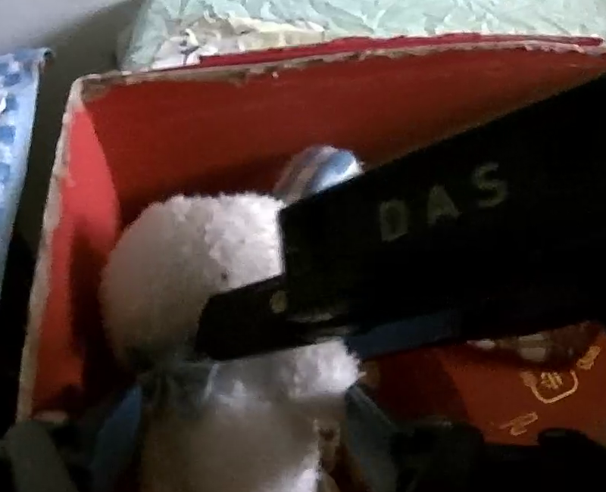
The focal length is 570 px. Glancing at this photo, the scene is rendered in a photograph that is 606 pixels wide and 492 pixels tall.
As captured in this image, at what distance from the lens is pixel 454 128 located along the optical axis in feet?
0.823

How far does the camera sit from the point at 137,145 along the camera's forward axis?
0.230 metres

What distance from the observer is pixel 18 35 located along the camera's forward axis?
56.6 centimetres

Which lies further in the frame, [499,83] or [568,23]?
[568,23]

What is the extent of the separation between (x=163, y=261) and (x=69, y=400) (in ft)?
0.160

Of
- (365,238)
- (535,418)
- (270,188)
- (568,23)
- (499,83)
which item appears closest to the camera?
(365,238)

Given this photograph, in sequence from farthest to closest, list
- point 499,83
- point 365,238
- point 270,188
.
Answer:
point 270,188, point 499,83, point 365,238

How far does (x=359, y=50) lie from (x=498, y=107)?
75mm

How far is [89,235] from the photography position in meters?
0.195

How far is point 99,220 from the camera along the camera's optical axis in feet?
0.693

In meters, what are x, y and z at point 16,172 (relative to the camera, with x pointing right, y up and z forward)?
(-0.219, 0.058, 0.391)

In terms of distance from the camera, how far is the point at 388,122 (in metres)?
0.243

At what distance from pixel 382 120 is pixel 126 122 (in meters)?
0.109

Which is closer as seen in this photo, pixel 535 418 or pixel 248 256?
pixel 248 256

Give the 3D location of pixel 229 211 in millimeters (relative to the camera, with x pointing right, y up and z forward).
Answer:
(-22, 10, 167)

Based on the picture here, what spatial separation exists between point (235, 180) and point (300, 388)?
0.136m

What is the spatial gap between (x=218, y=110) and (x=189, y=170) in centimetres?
3.5

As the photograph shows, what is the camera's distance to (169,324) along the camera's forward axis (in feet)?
0.514

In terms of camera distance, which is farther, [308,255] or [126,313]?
[126,313]

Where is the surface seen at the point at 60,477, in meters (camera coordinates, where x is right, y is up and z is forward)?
(-0.037, -0.036, 0.075)

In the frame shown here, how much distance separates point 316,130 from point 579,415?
163mm

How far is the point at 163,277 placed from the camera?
6.24 inches

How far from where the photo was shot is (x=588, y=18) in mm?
514
